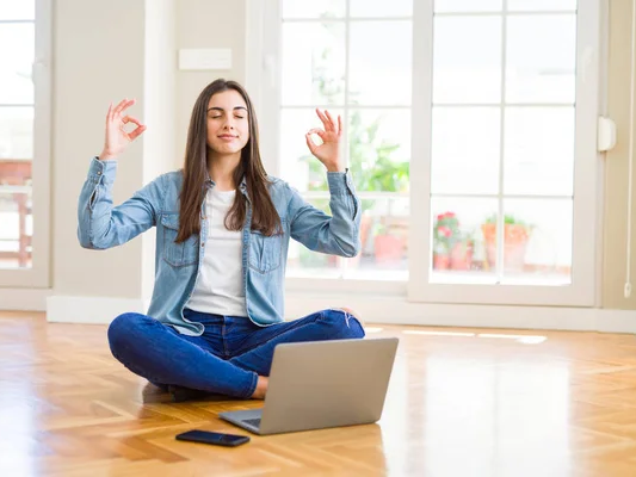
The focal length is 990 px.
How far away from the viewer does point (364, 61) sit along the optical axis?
16.4 ft

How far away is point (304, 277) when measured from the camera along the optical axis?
5.08 metres

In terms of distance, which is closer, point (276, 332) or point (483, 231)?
point (276, 332)

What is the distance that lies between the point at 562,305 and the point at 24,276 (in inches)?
108

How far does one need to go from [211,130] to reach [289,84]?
2270 millimetres

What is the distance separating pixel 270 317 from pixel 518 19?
2556 mm

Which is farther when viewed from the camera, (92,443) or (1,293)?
(1,293)

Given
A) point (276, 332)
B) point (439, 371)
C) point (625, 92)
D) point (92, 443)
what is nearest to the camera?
point (92, 443)

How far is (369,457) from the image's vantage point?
2.14m

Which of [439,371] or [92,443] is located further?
[439,371]

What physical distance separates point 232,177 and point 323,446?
1.00m

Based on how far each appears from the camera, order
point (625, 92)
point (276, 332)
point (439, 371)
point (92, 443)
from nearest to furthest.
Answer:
1. point (92, 443)
2. point (276, 332)
3. point (439, 371)
4. point (625, 92)

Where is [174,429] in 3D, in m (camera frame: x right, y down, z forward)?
(-0.34, 0.46, 2.38)

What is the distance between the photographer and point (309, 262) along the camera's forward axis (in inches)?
202

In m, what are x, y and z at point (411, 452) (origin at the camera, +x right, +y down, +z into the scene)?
(0.21, 0.47, 2.19)

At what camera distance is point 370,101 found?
198 inches

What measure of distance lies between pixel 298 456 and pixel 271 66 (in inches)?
126

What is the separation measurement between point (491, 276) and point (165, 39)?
1976 millimetres

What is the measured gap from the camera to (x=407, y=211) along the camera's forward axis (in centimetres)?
504

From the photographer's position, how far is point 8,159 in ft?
17.1

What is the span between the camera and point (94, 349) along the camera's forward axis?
3.84m

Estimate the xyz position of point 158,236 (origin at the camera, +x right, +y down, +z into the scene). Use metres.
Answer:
(-0.47, -0.01, 2.90)

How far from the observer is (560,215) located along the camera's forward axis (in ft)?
15.7
